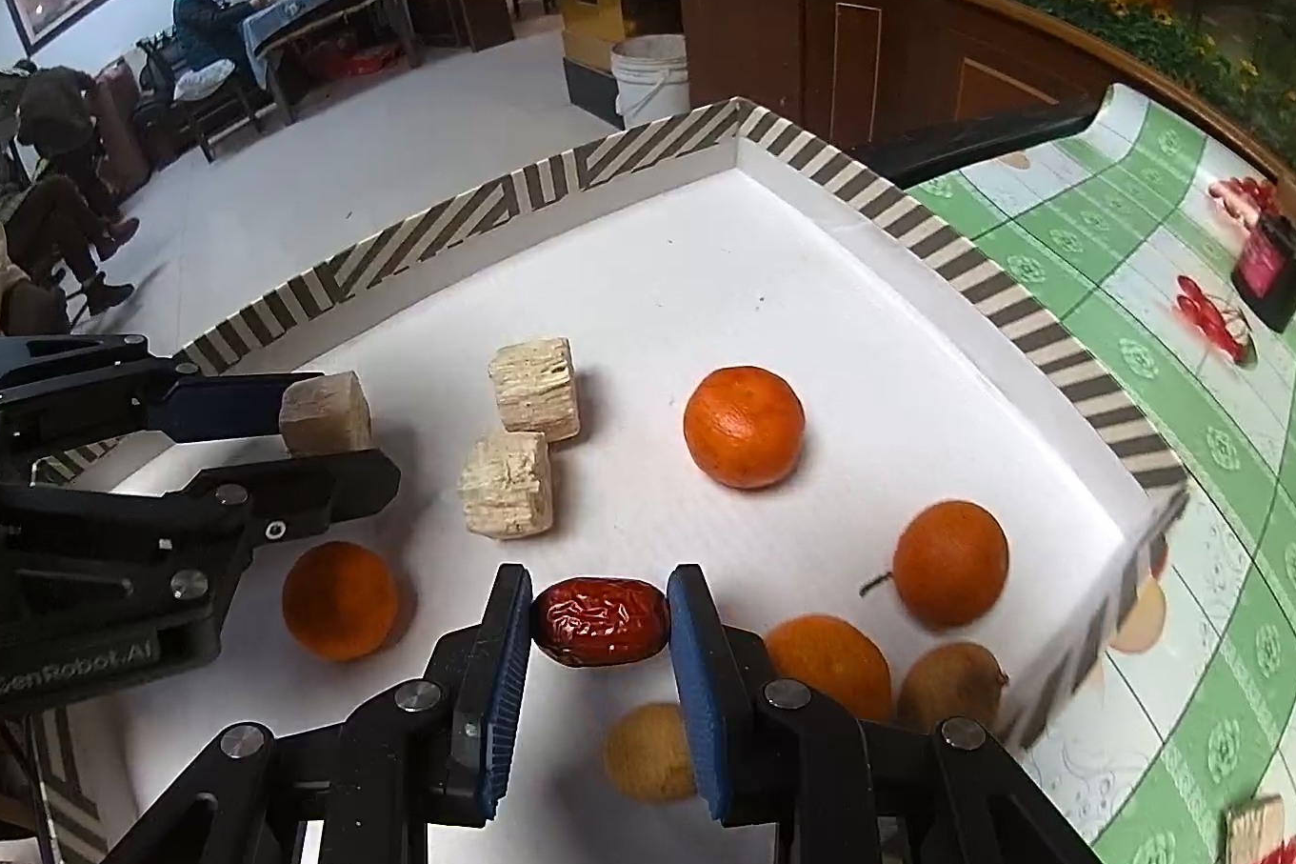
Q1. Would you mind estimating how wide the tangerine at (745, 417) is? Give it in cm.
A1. around 3.1 centimeters

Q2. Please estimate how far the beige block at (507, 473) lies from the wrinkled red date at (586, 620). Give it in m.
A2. around 0.043 meters

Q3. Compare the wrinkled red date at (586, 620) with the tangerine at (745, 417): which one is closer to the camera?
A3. the wrinkled red date

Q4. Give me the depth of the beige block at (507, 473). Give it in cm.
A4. around 13.9 centimeters

